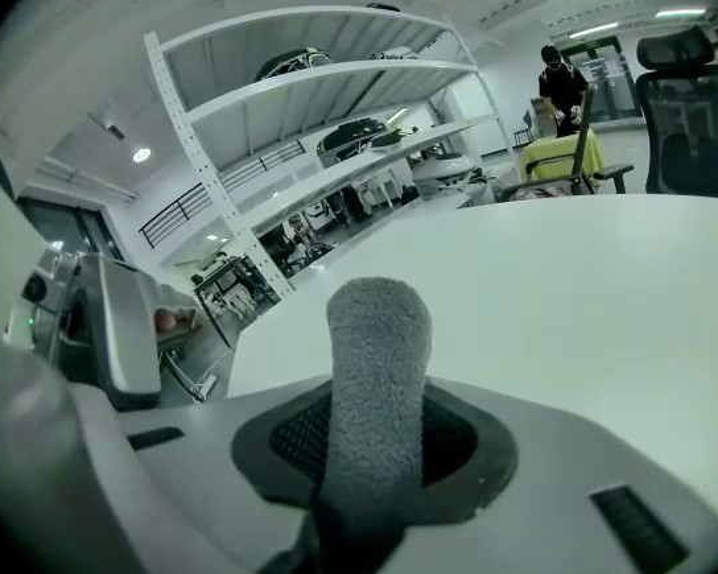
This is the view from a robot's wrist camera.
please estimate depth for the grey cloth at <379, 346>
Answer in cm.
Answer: 7 centimetres
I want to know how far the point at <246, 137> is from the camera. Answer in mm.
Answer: 793 millimetres
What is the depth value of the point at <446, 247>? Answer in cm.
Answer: 31 centimetres
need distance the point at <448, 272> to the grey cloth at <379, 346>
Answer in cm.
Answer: 22 centimetres
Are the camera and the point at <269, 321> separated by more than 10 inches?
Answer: Yes
